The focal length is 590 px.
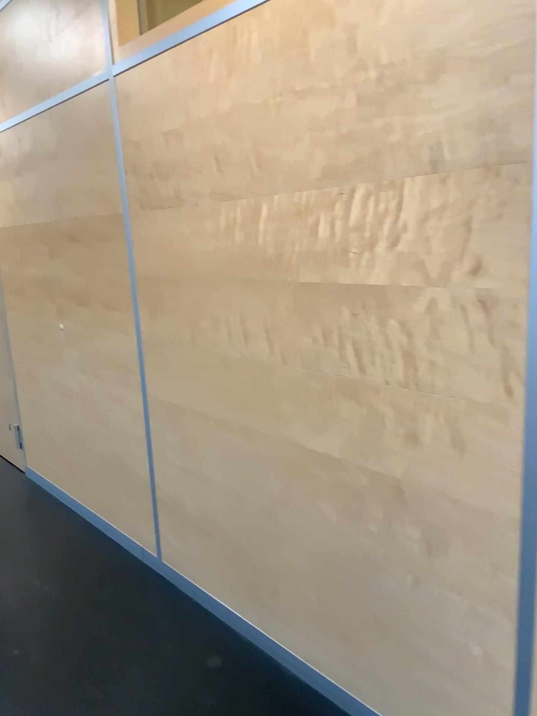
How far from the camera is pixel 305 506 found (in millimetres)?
1817

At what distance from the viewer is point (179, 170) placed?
201 cm

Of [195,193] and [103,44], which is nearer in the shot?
[195,193]

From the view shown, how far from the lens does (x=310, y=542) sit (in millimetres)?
1825

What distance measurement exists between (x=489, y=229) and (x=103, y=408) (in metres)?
2.09

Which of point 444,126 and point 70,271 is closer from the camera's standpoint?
point 444,126

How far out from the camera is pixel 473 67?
118cm

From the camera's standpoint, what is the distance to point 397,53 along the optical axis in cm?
130

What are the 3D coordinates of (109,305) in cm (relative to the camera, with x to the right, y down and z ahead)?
(-69, -20, 260)

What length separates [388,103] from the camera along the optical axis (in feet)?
4.41

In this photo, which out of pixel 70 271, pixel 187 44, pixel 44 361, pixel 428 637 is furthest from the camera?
pixel 44 361

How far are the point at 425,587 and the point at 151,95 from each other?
1.79 metres

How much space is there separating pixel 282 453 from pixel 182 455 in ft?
2.03

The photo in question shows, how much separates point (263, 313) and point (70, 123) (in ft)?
4.70

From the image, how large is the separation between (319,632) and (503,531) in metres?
0.82

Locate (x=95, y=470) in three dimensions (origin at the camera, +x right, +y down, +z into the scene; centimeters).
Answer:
(-88, 61, 302)

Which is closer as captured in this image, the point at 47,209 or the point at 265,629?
the point at 265,629

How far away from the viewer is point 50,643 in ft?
7.18

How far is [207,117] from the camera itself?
1.85m

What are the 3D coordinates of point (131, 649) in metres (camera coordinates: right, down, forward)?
(-0.49, 1.08, 2.14)

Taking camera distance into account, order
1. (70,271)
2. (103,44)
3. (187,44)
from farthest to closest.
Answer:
1. (70,271)
2. (103,44)
3. (187,44)

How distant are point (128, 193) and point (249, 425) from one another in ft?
3.38

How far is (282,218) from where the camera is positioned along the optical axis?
1.68m
